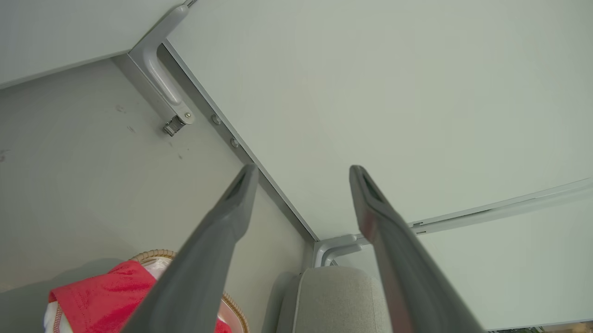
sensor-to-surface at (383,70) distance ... 54.9 cm
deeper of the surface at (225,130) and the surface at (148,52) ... the surface at (225,130)
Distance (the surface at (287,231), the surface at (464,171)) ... 66.1 cm
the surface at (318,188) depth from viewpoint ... 81.0 cm
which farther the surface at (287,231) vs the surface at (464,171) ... the surface at (287,231)
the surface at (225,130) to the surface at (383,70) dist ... 54.7 cm
